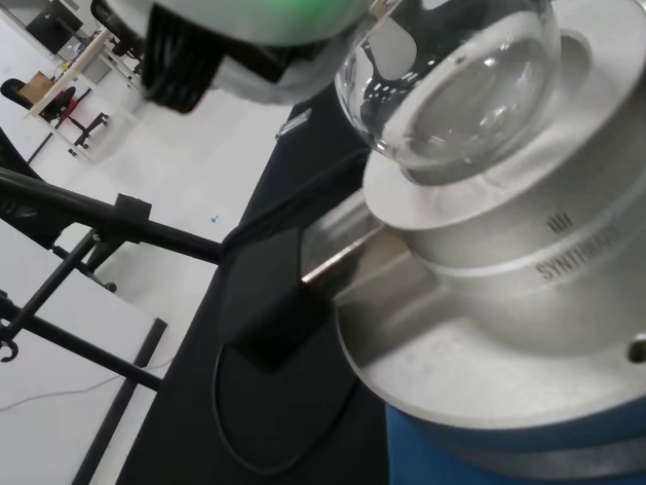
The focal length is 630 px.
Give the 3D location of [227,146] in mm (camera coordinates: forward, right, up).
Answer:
(3119, -474, 478)

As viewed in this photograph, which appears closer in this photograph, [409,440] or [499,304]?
[499,304]

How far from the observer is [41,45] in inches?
207.56

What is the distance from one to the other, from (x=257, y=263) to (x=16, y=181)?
0.388 m

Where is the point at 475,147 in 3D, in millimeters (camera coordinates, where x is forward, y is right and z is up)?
(137, 33, 21)

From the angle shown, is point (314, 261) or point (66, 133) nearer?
point (314, 261)

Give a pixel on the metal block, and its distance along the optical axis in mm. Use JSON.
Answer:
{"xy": [509, 263], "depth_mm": 138}

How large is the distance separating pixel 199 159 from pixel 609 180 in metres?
3.268

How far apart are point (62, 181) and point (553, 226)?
5476 millimetres

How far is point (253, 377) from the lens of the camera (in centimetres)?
37.8

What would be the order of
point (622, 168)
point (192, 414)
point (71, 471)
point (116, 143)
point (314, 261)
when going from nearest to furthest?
point (622, 168) < point (314, 261) < point (192, 414) < point (71, 471) < point (116, 143)

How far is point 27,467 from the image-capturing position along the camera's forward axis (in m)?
1.646

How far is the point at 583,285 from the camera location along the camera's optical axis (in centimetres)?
13.5

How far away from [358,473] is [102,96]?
579.7 cm

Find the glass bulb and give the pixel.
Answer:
(447,79)

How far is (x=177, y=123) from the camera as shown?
4184 mm

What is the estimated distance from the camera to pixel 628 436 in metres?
0.124

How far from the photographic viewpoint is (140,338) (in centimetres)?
215.5

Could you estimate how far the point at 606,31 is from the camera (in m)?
0.140
